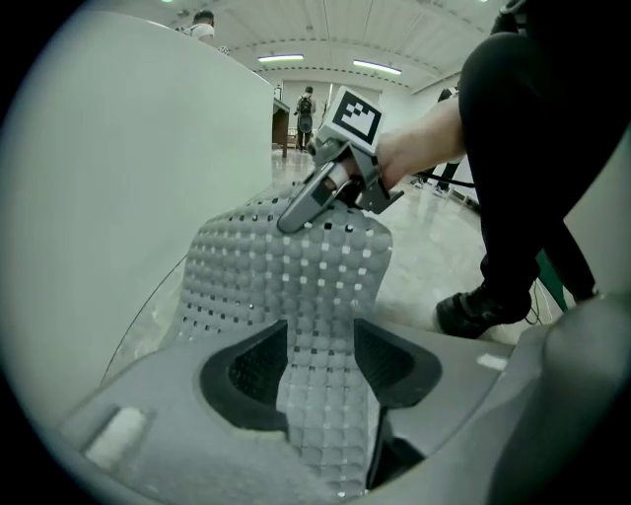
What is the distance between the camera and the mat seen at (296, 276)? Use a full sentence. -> The distance from the camera to the mat seen at (296, 276) is 196 mm.
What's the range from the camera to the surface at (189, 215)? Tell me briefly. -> The surface at (189, 215) is at a depth of 324 mm.
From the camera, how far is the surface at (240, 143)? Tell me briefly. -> The camera depth at the surface at (240, 143) is 466 mm.
